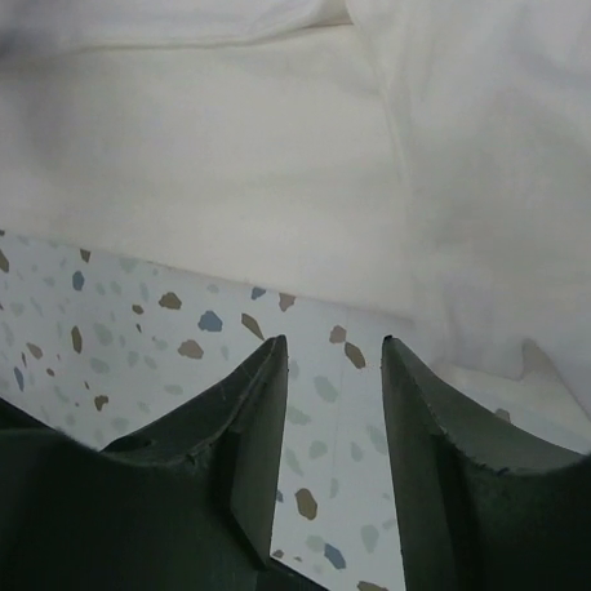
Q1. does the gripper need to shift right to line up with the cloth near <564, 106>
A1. yes

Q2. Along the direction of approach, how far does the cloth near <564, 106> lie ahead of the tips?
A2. 7.6 centimeters

